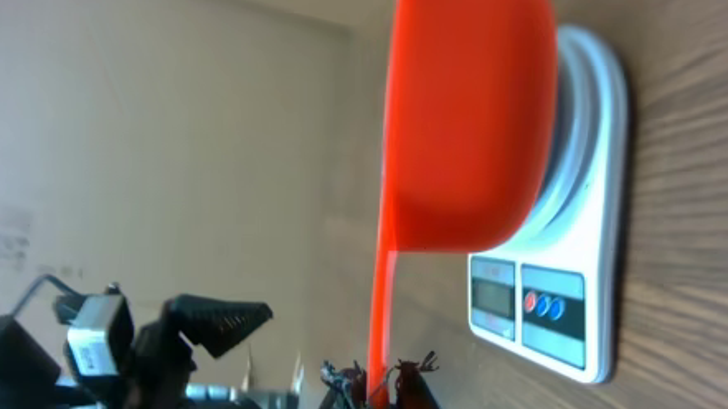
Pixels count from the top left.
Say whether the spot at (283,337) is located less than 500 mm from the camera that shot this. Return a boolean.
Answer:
false
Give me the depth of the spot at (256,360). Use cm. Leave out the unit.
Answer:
111
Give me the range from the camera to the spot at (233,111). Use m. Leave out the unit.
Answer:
1.06
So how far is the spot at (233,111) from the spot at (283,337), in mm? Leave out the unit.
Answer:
470
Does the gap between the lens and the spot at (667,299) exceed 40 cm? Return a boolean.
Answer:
false
